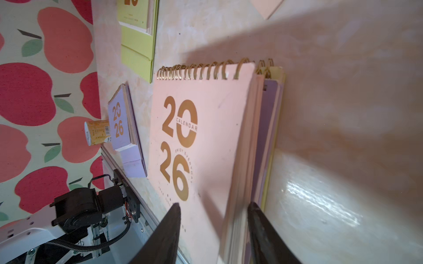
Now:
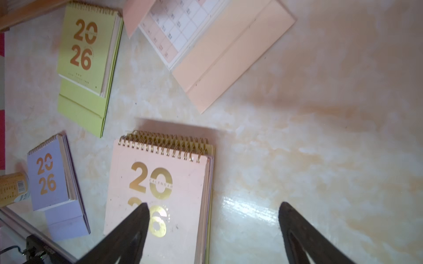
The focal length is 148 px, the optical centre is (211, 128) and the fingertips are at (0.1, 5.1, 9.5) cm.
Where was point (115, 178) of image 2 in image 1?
[153, 120]
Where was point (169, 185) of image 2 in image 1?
[194, 126]
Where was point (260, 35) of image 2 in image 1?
out of view
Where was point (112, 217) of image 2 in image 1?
[151, 160]
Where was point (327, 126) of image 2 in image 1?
out of view
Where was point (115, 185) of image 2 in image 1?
[153, 127]
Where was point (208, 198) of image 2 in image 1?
[261, 153]
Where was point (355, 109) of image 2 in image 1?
out of view
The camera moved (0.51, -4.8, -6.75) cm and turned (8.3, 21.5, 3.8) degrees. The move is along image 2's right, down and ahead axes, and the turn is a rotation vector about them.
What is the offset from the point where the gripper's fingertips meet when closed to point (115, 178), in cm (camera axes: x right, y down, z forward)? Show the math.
Match in image 1: (153, 120)
Lens distortion: small
With the camera's turn undone = (153, 120) rotated by (-8.3, -21.5, -3.8) degrees = (73, 150)
Parallax in x = 73 - 115 = -42 px
Pixels from centre = 73 - 211 = -138 px
Depth = (focal length × move right - pixels from centre × move ahead) / parallax = (148 × 0.51 - (-138) × (-6.75)) / (-42) = (75.48 - 931.5) / (-42) = -856.02 / (-42) = 20.4 cm
Right of the camera ≈ -13.4 cm
Down from the camera ≈ 6.5 cm
Offset = (right, down, depth) - fingertips = (-13.4, 6.5, 20.4) - (0.1, 5.1, 9.5) = (-13.5, 1.4, 10.9) cm
Between the fingers? no
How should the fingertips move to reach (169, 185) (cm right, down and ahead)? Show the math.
Match in image 1: (194, 126)
Lens distortion: small, but non-square pixels can throw off triangulation
Depth by eye ≈ 18.0 cm
Right of the camera ≈ -5.1 cm
Down from the camera ≈ 6.4 cm
Offset = (right, down, depth) - fingertips = (-5.1, 6.4, 18.0) - (0.1, 5.1, 9.5) = (-5.2, 1.3, 8.5) cm
Between the fingers? no
